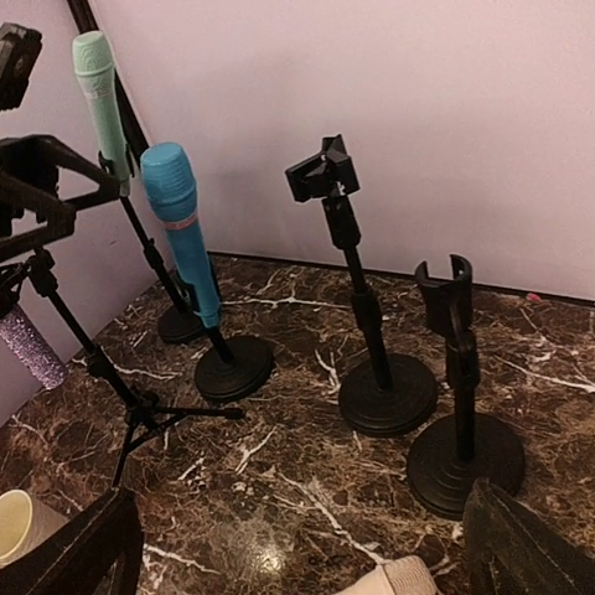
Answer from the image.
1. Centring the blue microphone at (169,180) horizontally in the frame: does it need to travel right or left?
right
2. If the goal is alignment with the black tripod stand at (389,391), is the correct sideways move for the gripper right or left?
right
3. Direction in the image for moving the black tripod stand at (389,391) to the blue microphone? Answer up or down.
up
